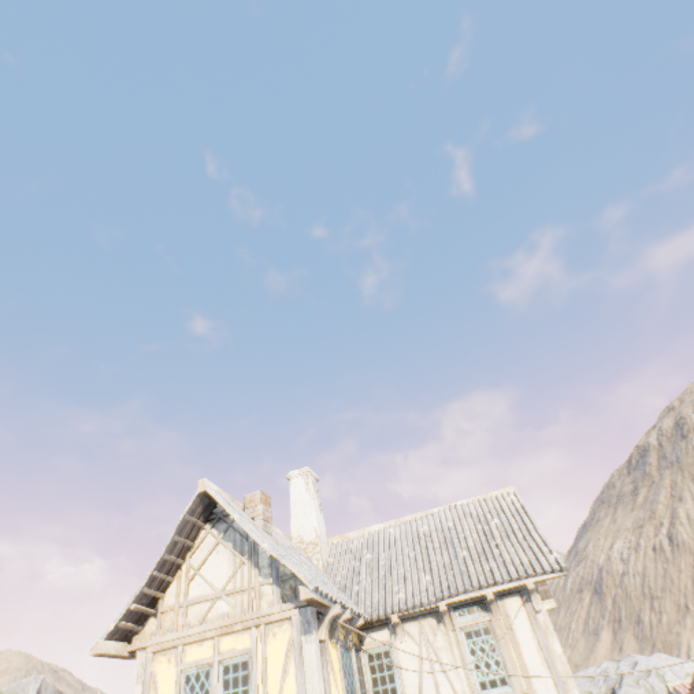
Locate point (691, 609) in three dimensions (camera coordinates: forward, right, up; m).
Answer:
(47.07, 37.27, -28.77)

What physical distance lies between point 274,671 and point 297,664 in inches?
20.4

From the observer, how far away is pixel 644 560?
59185 millimetres

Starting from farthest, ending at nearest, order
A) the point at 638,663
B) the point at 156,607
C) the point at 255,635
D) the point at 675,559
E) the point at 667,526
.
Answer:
the point at 667,526 > the point at 675,559 > the point at 638,663 > the point at 156,607 > the point at 255,635

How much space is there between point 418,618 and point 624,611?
62.9 metres

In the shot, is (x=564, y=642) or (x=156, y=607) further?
(x=564, y=642)

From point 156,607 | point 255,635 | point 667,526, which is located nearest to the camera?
point 255,635

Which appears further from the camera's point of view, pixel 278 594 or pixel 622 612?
pixel 622 612

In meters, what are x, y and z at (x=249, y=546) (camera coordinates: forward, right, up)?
(9.81, -2.25, -4.65)

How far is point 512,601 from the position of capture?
10.3 meters

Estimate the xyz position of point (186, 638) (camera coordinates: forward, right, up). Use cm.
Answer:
(899, -343, -627)

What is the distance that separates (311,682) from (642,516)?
264ft

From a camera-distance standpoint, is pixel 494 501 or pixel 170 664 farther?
pixel 494 501

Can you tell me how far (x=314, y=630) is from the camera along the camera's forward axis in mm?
8486

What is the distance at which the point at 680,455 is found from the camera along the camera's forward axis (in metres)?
71.8

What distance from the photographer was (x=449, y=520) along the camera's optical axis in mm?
13326

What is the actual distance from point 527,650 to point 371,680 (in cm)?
369

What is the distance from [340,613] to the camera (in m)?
9.24

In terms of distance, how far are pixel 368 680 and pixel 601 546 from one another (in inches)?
3214

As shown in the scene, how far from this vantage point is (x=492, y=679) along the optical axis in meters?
9.50

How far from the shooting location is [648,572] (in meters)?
57.0

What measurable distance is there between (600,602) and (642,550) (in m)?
9.53

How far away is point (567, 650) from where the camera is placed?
60.4 meters
